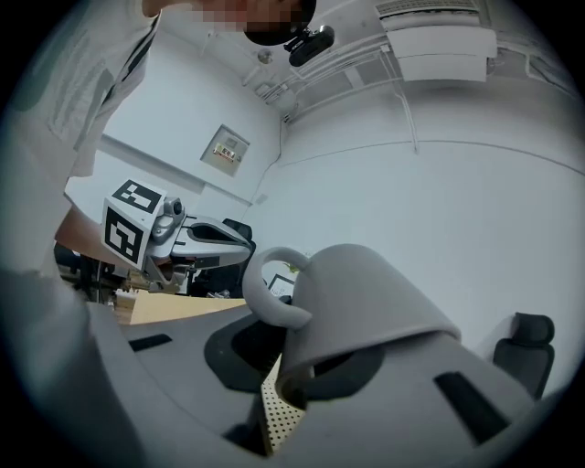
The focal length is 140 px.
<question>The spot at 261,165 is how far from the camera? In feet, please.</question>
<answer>6.1 feet.</answer>
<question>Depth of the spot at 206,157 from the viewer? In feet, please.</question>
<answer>4.3 feet.</answer>
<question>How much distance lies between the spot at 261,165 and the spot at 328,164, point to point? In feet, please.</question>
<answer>3.5 feet.</answer>
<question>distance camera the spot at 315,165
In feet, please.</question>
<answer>4.4 feet.</answer>
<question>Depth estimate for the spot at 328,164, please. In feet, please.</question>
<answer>4.0 feet.</answer>
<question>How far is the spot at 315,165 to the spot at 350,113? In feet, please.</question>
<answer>2.6 feet.</answer>
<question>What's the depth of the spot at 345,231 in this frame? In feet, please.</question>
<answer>3.2 feet.</answer>
